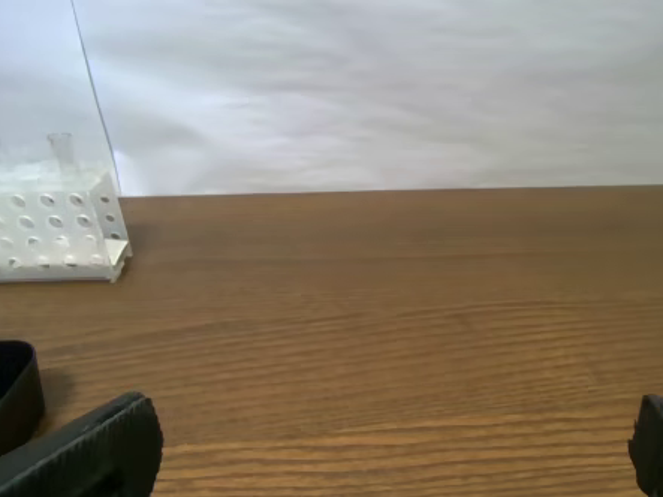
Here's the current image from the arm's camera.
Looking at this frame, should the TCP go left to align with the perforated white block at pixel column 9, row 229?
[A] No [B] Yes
[B] Yes

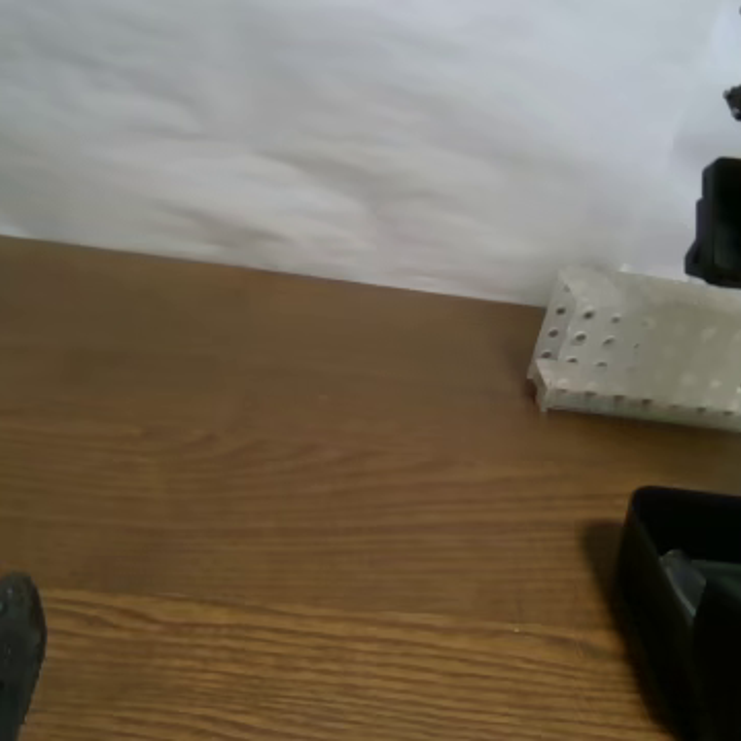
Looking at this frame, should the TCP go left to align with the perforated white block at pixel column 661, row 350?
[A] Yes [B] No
[B] No

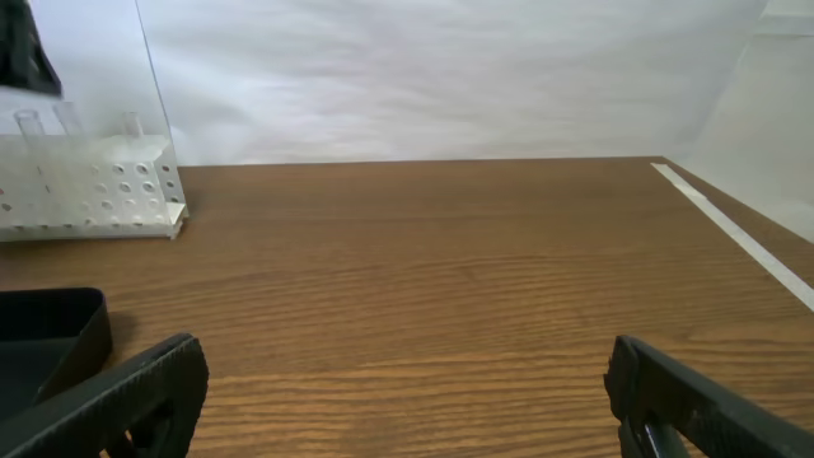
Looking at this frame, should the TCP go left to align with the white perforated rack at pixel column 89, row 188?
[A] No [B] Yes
[B] Yes

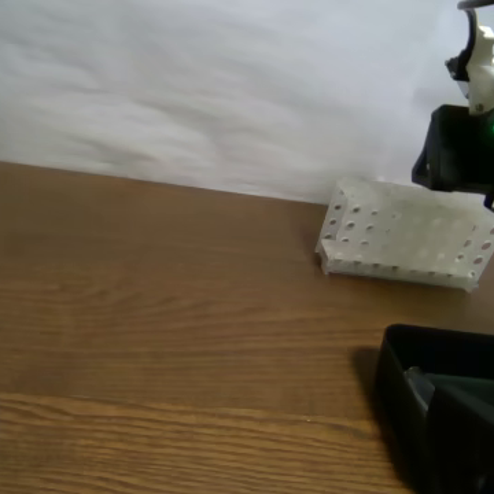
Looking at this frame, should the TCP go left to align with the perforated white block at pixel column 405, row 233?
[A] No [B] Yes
[A] No

